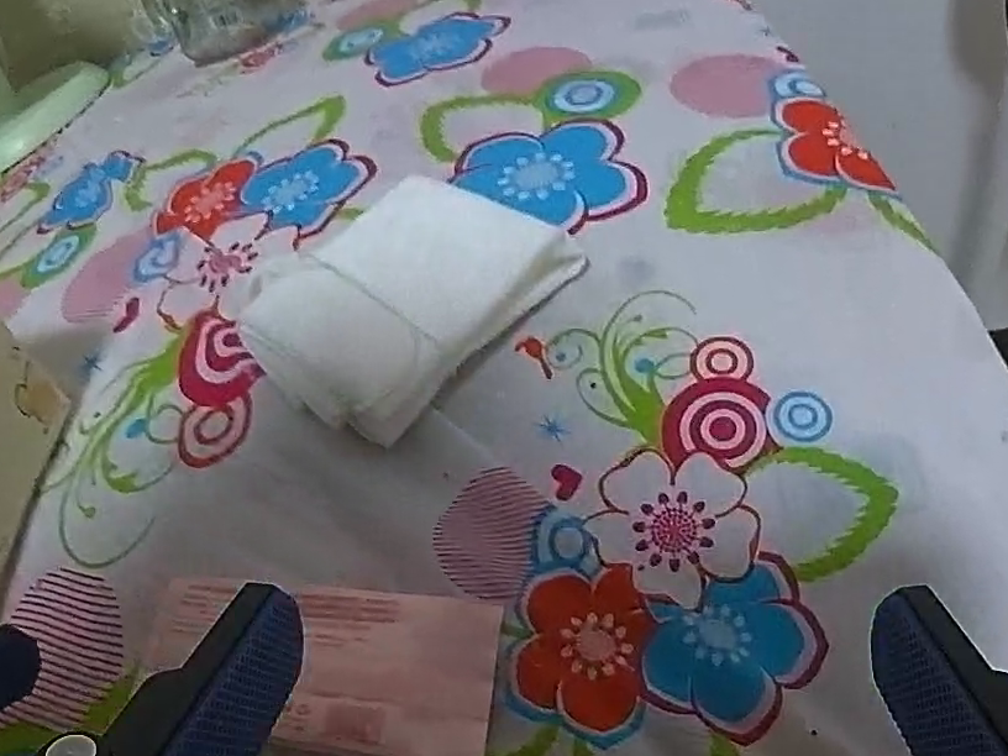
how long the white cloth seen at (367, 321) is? 0.087 meters
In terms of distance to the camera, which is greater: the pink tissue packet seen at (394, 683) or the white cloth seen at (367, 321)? The white cloth
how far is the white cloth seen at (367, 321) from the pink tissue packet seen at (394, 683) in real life 0.099 meters
